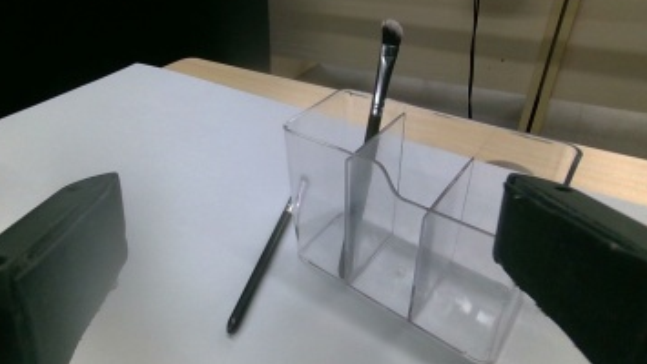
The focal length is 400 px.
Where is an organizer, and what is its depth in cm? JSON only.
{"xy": [396, 195], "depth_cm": 18.2}
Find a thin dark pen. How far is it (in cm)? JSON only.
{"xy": [245, 303], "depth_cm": 23.9}
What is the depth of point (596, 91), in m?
1.18
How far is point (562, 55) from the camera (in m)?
1.18
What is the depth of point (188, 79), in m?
0.56
